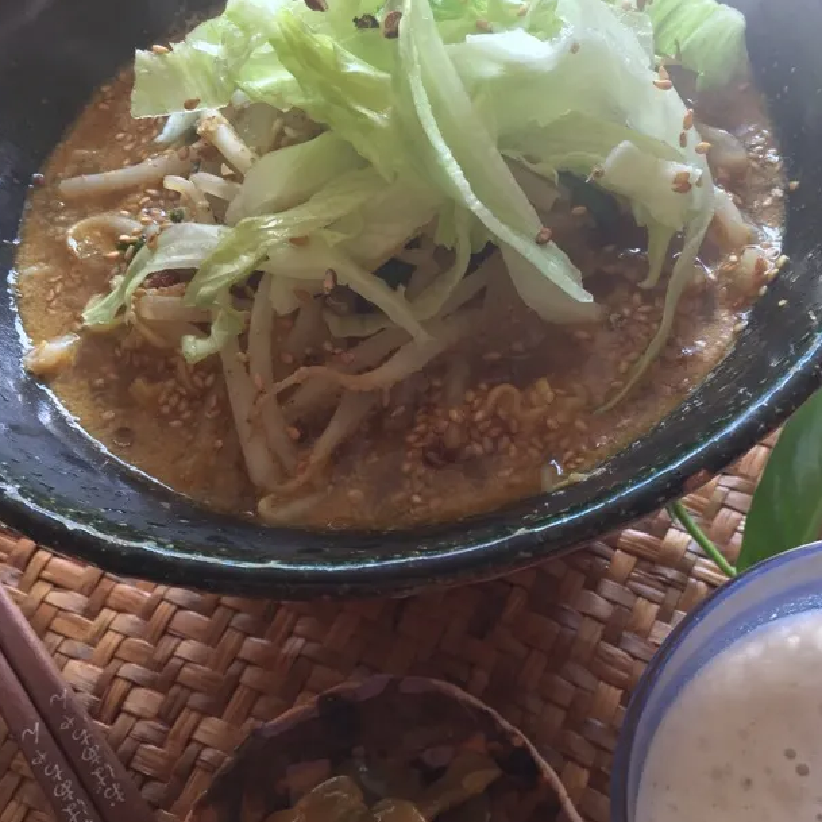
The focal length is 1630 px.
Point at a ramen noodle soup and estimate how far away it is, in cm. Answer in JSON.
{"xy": [405, 213], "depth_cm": 33.6}
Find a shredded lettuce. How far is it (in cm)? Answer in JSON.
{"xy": [436, 99], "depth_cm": 32.6}
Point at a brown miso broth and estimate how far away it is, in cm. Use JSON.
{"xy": [427, 417], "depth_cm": 35.0}
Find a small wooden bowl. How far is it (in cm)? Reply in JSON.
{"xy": [278, 778], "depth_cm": 34.5}
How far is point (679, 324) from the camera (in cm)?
35.4
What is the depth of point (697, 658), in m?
0.338
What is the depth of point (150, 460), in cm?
35.7
